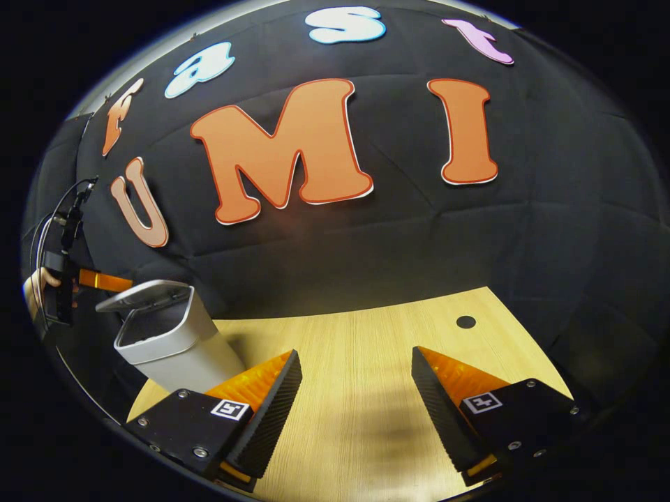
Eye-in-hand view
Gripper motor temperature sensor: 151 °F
What's the z-distance of the wooden table near x=374, y=404 from the camera (inches)? Just the number. Answer: 13.6
quick check: the surface at x=332, y=118 or the bin near x=175, y=344 closer to cam? Answer: bin near x=175, y=344
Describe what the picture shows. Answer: A wide-angle view shows a two-fingered gripper over a wooden table with a light grey lidded bin, a second gripper device held by a hand at the left, and colourful letters spelling "Fast UMI" on a black cloth behind.
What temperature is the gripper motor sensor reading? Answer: The gripper motor temperature sensor reads 151 °F.
Checking: how far is the surface at x=487, y=147 from the surface at x=276, y=316 (inches)? Just the number. Answer: 32.3
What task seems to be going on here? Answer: Opening or closing a bin's lid
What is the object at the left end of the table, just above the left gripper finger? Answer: It is a light grey bin with its lid partly open.
